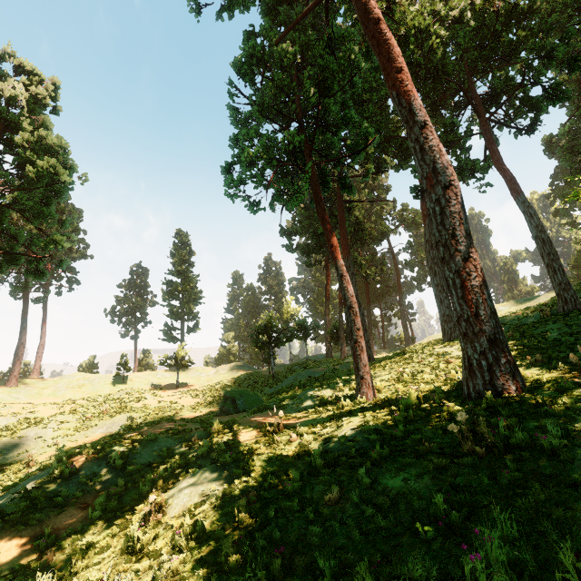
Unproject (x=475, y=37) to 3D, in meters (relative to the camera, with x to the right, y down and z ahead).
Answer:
(13.20, -18.06, 20.75)

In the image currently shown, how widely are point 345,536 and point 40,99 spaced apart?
25.6 m

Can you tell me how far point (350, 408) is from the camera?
10.6 m

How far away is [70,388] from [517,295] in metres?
89.0

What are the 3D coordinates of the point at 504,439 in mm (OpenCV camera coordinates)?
(3982, 2781, 5410)

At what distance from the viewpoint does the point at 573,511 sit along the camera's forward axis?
3566 millimetres

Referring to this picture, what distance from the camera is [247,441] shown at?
980 cm

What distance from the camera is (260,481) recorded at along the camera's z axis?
7516 millimetres

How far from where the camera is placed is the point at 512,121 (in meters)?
22.6

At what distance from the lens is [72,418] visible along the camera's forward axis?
22.7m

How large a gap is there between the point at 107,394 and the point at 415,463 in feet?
116

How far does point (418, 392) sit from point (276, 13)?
72.3 feet

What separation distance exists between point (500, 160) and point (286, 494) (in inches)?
904

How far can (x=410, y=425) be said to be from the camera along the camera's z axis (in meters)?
7.70

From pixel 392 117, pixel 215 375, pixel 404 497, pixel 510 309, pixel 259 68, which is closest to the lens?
pixel 404 497

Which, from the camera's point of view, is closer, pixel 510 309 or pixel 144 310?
pixel 510 309

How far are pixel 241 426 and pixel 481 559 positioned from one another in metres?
9.55

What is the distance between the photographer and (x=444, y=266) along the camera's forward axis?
368 inches

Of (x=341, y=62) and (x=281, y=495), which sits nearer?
(x=281, y=495)

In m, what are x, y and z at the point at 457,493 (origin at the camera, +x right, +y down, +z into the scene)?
(2.74, 3.32, 4.76)

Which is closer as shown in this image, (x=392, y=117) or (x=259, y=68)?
(x=259, y=68)

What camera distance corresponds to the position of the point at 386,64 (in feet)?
36.3

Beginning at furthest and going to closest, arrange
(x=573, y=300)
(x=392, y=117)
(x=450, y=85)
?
(x=392, y=117)
(x=450, y=85)
(x=573, y=300)
